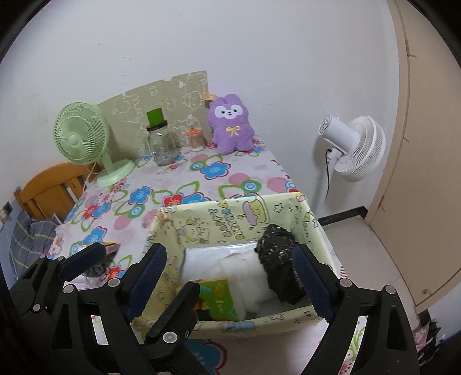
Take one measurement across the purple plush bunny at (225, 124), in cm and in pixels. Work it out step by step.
True size ~ 12.1 cm
Opposite edges: (211, 127), (248, 120)
Size in the image = sqrt((248 - 211)**2 + (127 - 120)**2) = 38 px
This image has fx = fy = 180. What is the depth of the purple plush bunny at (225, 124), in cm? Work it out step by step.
Depth = focal length * true size / size in the image = 180 * 12.1 / 38 = 57.3 cm
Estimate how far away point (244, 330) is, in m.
0.107
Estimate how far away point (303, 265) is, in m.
0.095
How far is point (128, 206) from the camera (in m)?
0.409
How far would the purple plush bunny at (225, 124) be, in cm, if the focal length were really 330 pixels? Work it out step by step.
Depth = focal length * true size / size in the image = 330 * 12.1 / 38 = 105.1 cm
